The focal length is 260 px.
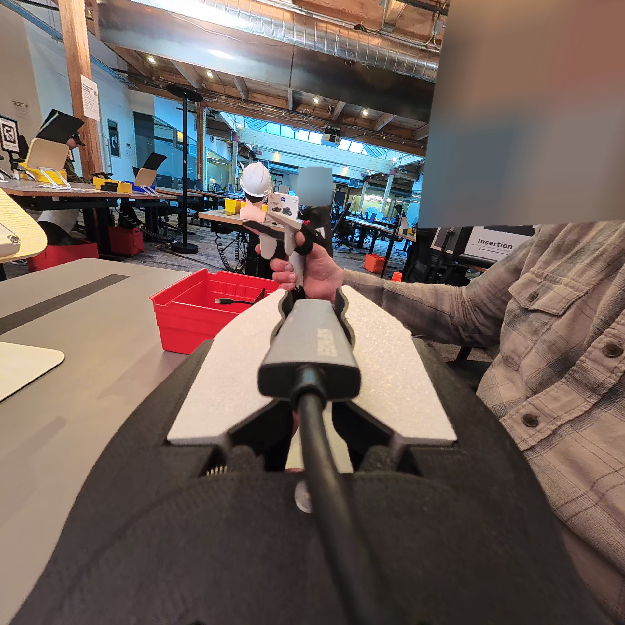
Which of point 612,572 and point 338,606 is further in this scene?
point 612,572

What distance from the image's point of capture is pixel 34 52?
4561mm

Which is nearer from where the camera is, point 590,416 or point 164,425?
point 164,425

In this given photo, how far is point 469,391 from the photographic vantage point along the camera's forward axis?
7.3 cm

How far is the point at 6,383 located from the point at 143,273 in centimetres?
51.8

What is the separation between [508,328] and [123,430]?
42.9 cm

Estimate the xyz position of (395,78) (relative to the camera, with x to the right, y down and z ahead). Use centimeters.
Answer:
(114.4, -323.1, 362.2)

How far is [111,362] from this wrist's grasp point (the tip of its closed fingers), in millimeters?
430

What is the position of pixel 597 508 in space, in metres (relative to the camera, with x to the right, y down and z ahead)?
(0.230, 0.158, 0.212)

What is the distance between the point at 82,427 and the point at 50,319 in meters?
0.32

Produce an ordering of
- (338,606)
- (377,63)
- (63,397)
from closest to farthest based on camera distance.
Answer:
(338,606) → (63,397) → (377,63)

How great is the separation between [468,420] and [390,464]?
25mm

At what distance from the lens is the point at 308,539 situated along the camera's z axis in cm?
4.4

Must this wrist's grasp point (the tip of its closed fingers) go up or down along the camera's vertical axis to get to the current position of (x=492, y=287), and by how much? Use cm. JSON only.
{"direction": "up", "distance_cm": 3.0}

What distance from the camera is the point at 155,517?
46 millimetres

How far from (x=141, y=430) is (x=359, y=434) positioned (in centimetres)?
5.4

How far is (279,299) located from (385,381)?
0.192 ft

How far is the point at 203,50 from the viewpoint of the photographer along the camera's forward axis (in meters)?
3.47

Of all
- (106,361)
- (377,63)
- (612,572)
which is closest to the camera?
(612,572)

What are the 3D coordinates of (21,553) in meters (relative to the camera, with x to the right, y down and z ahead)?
(-0.225, 0.187, 0.203)

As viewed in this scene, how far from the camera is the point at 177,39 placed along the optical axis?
3.42 metres

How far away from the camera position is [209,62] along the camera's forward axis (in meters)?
3.52

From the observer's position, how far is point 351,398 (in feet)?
0.20

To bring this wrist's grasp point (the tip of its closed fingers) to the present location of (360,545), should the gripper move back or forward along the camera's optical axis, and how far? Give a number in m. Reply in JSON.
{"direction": "back", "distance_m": 0.100}

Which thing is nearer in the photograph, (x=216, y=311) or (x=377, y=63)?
(x=216, y=311)

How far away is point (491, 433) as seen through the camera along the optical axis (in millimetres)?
63

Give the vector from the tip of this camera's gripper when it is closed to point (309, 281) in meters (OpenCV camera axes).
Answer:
(-0.005, -0.048, 0.342)
